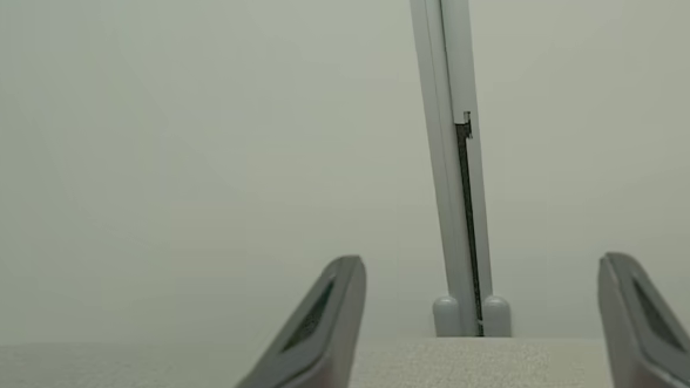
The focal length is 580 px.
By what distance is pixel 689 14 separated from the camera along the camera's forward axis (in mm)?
586

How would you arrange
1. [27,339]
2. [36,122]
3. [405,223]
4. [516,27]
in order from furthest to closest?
1. [27,339]
2. [36,122]
3. [405,223]
4. [516,27]

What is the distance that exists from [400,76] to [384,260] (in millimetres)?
254

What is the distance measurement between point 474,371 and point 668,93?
1.392ft

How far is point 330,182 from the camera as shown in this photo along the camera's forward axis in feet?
2.642

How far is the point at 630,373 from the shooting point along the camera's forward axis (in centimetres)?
7.8

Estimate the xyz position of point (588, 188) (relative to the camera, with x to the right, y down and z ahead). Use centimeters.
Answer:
(30.2, -0.9, 68.3)

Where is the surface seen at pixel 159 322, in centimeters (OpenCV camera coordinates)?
(-28.5, 20.4, 97.9)

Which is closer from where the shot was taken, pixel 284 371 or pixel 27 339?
pixel 284 371

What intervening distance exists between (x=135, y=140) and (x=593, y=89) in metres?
0.624

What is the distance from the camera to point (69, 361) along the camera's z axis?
573 millimetres

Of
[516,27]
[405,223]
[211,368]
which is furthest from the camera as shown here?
[405,223]

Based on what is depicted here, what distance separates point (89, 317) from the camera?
1022 mm

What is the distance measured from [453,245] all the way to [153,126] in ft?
1.454

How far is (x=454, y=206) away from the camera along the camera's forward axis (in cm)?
75.8

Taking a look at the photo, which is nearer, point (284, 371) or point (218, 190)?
point (284, 371)

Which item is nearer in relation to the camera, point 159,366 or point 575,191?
point 159,366

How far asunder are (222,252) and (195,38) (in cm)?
30.0

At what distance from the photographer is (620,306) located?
85 mm

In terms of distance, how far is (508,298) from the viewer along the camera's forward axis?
0.768 metres

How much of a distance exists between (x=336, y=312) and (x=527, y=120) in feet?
2.112

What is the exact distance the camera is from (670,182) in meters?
0.642

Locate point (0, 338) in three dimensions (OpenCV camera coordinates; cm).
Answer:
(-57.4, 24.7, 110.1)
